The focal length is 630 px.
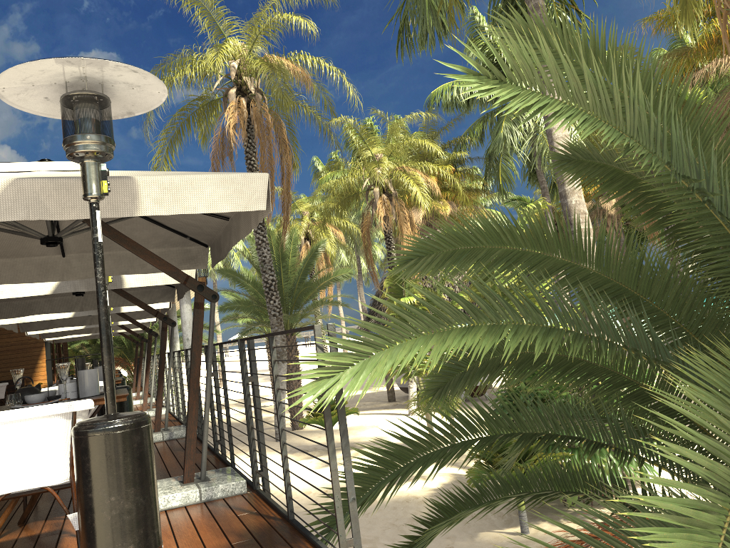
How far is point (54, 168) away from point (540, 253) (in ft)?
9.91

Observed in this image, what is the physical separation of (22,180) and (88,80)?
647 mm

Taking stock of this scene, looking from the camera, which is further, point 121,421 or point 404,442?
point 404,442

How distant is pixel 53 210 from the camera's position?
10.1 feet

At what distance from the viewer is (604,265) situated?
3.48 metres

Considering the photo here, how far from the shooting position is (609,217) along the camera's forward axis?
31987mm

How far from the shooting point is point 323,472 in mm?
12572

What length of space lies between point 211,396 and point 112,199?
297 centimetres

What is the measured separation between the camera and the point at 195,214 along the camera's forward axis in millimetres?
4685

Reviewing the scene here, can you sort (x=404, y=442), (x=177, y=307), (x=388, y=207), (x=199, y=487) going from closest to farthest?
1. (x=404, y=442)
2. (x=199, y=487)
3. (x=388, y=207)
4. (x=177, y=307)

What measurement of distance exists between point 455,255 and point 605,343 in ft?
4.44

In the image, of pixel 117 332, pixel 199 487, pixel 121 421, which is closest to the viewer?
pixel 121 421

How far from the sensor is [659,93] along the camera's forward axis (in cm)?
323

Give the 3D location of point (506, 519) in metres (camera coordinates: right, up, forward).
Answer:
(1.97, -3.58, 8.80)

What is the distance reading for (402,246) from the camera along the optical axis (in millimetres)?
4012

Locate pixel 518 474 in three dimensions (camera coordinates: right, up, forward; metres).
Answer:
(0.89, -1.24, 3.67)

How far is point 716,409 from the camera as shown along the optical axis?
5.10 feet

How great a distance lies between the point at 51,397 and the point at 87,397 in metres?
0.20

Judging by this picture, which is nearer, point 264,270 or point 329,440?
point 329,440

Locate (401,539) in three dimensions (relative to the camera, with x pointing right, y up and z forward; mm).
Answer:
(484, -3719, 8489)

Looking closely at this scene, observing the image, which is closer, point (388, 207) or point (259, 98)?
point (259, 98)

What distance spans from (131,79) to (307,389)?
5.08 feet

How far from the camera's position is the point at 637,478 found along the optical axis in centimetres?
128
